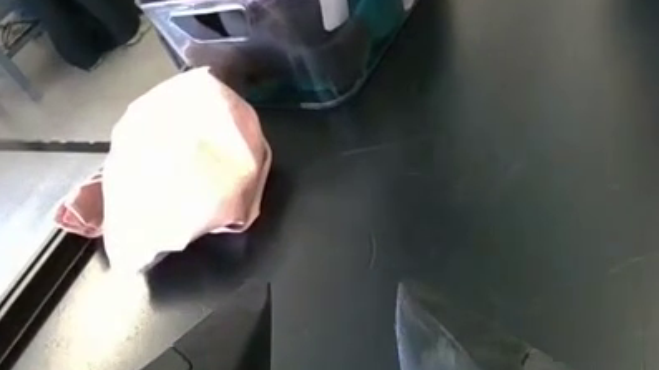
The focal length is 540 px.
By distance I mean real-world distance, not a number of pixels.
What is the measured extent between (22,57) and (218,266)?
163.73 inches

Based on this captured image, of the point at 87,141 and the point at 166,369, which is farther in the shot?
the point at 87,141

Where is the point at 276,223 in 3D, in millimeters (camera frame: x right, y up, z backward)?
(-34, -24, -339)

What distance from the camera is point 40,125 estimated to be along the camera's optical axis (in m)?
2.97

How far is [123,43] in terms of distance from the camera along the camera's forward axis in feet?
10.96

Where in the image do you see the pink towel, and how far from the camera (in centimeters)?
(178, 168), 33.9 centimeters

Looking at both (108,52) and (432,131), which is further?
(108,52)

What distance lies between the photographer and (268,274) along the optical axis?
310mm

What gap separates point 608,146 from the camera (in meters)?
0.29

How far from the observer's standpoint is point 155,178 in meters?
0.34

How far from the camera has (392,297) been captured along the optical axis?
0.882 ft

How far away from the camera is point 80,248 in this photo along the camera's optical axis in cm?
39.8

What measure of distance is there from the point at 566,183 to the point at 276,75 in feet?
0.69

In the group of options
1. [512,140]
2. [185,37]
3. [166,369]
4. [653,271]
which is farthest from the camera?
[185,37]

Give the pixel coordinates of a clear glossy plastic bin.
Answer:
(304, 45)

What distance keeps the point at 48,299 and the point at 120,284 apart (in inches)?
2.56

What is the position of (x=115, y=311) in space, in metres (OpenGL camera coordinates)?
(-0.140, -0.082, -0.338)

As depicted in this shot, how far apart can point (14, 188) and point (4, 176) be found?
0.20m

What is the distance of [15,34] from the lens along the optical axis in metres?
3.58
